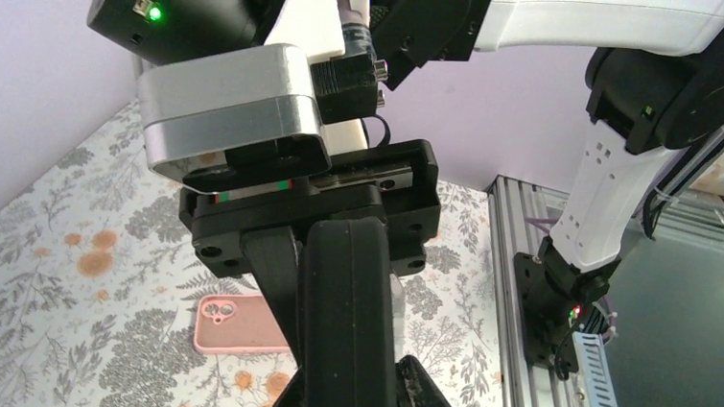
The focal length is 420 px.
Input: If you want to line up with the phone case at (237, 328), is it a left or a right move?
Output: Left.
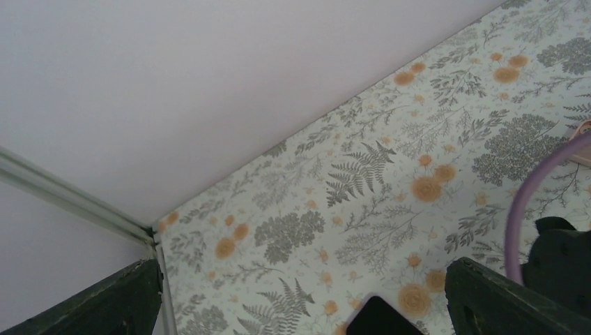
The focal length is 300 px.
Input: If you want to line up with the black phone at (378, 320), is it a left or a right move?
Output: Right.
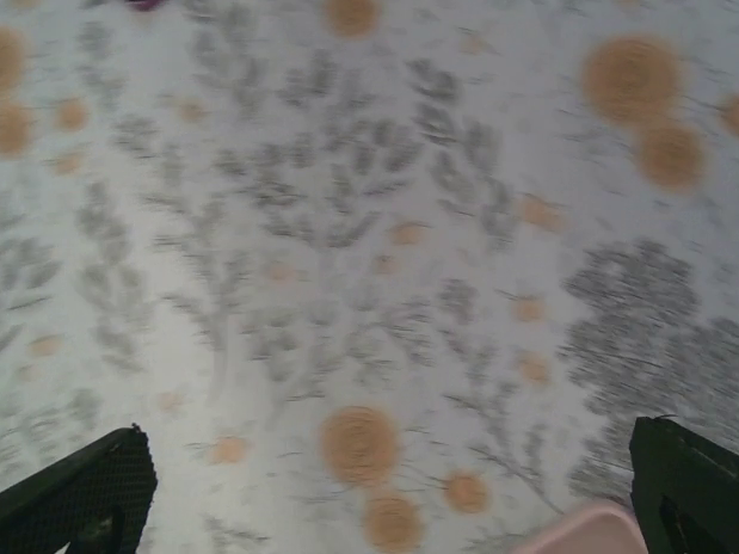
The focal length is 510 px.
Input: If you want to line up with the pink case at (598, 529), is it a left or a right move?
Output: Right.
